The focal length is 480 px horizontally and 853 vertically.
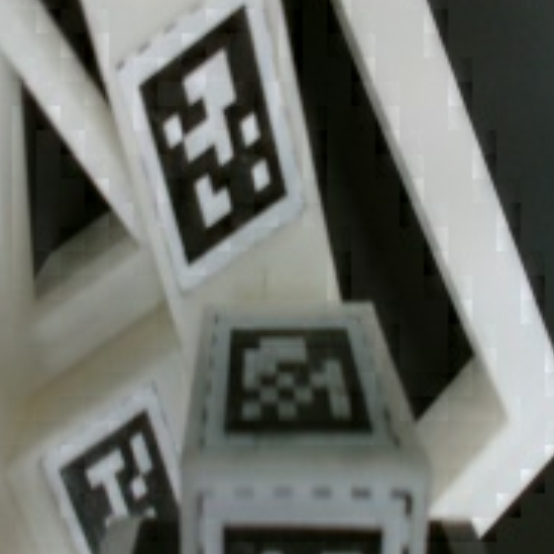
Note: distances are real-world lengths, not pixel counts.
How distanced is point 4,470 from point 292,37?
0.12 metres

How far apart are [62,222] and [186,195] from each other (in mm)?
113

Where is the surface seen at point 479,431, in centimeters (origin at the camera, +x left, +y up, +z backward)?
(-7.8, -3.4, -18.8)

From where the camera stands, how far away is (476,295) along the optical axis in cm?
17.1

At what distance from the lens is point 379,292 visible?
0.20m

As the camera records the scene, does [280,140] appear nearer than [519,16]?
Yes

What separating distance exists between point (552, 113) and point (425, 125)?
0.213 feet

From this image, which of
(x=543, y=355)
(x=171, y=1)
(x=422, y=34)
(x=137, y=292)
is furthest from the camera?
(x=543, y=355)

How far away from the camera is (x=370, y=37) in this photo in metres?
0.15

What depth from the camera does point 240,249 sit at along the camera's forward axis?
8.9 centimetres

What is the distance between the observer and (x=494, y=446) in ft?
0.60

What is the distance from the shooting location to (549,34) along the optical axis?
18.1 centimetres

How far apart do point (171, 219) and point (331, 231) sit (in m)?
0.11

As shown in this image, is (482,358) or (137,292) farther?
(482,358)

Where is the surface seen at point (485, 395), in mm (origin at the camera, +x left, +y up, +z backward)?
(-82, -26, -192)

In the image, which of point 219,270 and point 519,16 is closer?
point 219,270

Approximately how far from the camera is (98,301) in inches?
4.07

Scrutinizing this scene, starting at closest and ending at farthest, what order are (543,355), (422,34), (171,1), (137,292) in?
1. (171,1)
2. (137,292)
3. (422,34)
4. (543,355)

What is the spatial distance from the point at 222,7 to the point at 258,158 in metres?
0.02

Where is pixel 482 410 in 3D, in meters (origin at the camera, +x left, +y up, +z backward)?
(-0.080, -0.029, -0.190)

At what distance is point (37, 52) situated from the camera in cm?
9.1

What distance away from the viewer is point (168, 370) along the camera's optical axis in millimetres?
95

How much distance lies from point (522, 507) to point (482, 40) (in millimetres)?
121
